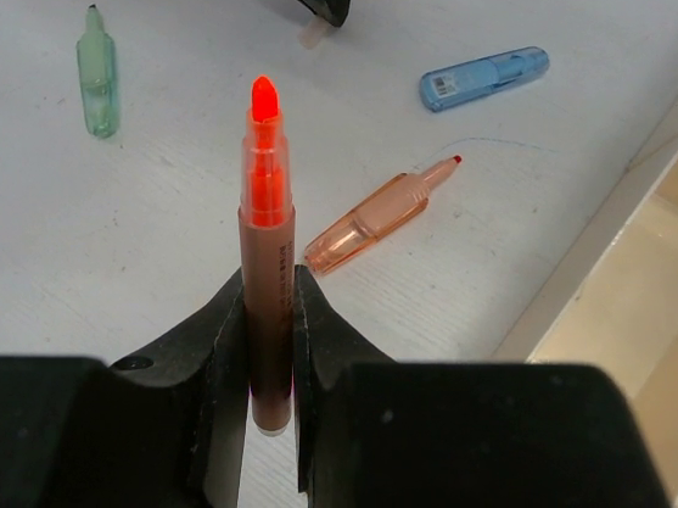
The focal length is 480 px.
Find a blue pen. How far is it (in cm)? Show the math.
Position in the image: (453, 87)
Edge pixels: (421, 96), (547, 56)
Apparent size = sqrt((547 - 421)**2 + (96 - 56)**2) = 132 px
Real size ~ 8.7 cm
Distance = focal length * real size / apparent size = 480 * 8.7 / 132 = 31.6 cm
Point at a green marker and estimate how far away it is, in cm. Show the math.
Position in the image: (95, 48)
Edge pixels: (79, 73), (114, 70)
Apparent size = sqrt((114 - 79)**2 + (73 - 70)**2) = 35 px
Real size ~ 2.6 cm
Distance = focal length * real size / apparent size = 480 * 2.6 / 35 = 35.7 cm
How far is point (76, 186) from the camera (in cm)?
33.8
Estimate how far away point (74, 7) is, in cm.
38.4
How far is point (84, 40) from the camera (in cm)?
36.0
